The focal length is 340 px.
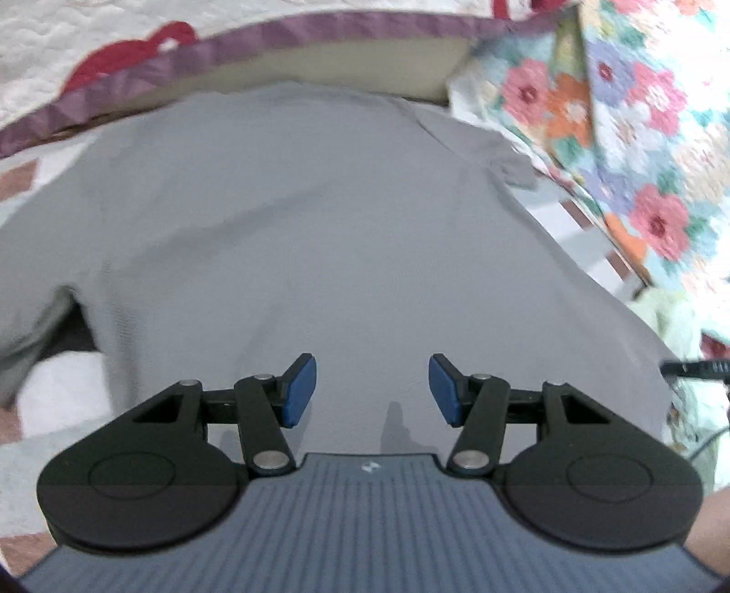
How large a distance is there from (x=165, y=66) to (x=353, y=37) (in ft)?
0.895

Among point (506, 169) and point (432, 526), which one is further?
point (506, 169)

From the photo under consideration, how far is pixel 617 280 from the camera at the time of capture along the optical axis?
1.508 feet

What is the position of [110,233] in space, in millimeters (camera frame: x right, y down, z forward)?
(-223, -42, 230)

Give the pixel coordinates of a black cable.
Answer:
(698, 369)

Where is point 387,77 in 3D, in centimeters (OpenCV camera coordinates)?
(3.3, -36.7, 53.3)

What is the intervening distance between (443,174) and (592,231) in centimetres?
32.8

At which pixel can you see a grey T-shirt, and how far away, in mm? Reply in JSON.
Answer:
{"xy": [297, 219], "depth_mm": 309}

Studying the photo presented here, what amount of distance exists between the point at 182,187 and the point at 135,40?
22.9 cm

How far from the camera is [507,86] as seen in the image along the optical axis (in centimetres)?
59.6

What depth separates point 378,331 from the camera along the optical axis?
265 mm

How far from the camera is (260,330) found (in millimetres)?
234

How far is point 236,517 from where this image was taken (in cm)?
4.5

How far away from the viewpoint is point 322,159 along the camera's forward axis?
38.0cm

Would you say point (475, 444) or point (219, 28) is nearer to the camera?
point (475, 444)

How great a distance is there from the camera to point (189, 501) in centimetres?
4.6

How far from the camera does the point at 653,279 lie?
47.9cm

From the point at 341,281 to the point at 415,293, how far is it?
0.067 m

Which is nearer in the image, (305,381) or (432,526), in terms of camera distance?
(432,526)

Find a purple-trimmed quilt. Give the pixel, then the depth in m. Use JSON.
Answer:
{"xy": [273, 42], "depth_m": 0.366}
